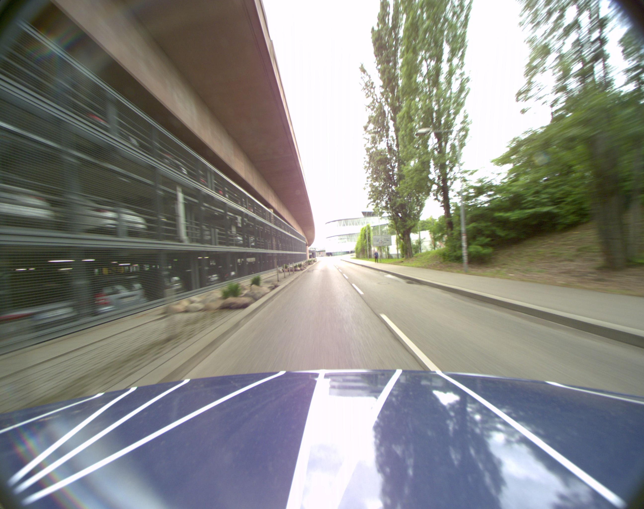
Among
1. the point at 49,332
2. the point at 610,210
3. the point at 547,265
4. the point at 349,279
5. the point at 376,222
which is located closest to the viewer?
the point at 49,332

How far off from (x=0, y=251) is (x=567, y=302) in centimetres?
1206

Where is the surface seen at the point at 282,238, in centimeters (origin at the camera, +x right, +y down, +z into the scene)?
(-481, -221, 2697)

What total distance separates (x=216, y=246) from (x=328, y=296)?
6078 mm

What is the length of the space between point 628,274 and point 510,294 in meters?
3.90

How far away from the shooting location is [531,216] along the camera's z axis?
13.1 meters

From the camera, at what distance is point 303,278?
16.3 m

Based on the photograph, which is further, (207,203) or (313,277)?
(313,277)

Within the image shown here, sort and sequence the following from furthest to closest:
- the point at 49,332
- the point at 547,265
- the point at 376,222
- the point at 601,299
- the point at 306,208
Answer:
the point at 376,222 > the point at 306,208 > the point at 547,265 > the point at 601,299 > the point at 49,332

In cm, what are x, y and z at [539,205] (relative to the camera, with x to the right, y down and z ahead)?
(1189, -284, 1246)

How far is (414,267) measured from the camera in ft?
67.7

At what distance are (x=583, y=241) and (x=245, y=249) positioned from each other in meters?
17.6

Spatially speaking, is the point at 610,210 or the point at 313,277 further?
the point at 313,277

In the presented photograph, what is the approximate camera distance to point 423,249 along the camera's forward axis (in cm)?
3330

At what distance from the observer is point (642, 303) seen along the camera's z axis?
5.59 metres

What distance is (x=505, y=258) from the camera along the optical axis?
44.7ft

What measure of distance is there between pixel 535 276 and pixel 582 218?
5.04 meters

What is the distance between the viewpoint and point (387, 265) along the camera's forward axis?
90.1 feet

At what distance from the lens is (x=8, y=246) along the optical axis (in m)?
3.76

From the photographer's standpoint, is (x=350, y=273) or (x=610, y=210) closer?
(x=610, y=210)

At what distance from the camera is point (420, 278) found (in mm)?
12720

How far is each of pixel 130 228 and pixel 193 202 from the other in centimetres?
346

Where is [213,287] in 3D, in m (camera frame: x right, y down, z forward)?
(-5.02, 1.41, 10.31)
